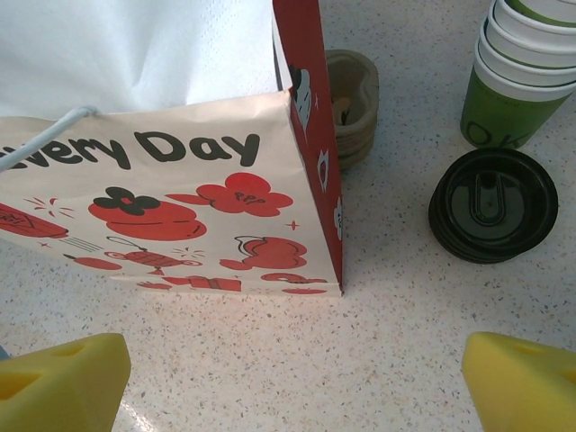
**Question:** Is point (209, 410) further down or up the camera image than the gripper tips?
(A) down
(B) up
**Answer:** (A) down

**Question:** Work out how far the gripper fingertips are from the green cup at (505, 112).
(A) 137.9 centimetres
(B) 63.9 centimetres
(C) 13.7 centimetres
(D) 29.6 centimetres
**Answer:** (D) 29.6 centimetres

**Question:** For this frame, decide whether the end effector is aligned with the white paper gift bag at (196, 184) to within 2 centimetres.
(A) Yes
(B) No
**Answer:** (B) No

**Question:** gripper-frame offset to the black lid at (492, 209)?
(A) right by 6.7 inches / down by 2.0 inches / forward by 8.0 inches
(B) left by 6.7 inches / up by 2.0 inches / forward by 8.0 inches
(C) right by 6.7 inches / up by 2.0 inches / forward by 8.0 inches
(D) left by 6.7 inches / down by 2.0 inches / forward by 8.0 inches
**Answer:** (A) right by 6.7 inches / down by 2.0 inches / forward by 8.0 inches

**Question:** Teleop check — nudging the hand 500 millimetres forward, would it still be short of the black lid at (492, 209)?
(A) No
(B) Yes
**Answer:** (A) No

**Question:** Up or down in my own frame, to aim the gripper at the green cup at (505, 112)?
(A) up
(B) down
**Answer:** (A) up

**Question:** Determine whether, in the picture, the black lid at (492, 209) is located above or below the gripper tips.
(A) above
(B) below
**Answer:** (A) above

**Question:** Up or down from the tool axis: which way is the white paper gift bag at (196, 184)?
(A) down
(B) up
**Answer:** (B) up

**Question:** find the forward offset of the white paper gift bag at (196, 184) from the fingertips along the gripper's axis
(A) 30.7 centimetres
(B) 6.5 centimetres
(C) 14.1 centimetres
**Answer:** (B) 6.5 centimetres

